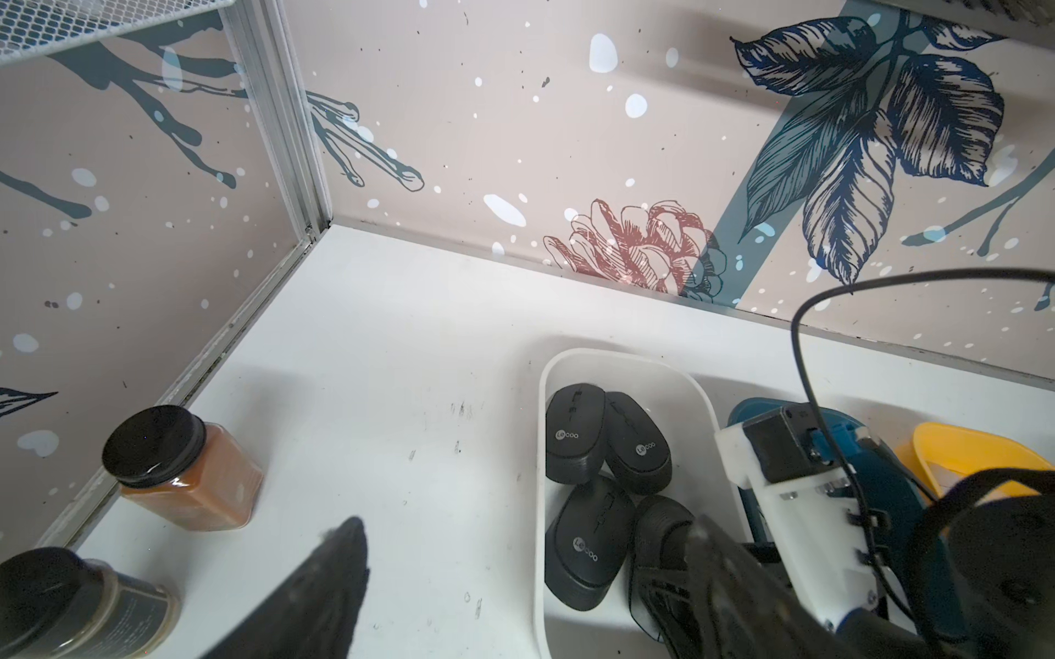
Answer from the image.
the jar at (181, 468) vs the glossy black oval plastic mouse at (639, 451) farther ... glossy black oval plastic mouse
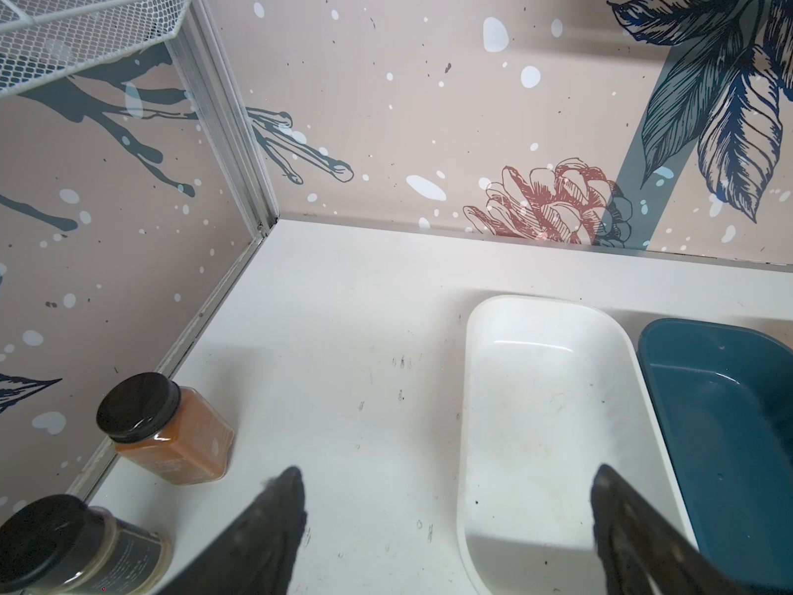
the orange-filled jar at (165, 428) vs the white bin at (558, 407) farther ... white bin
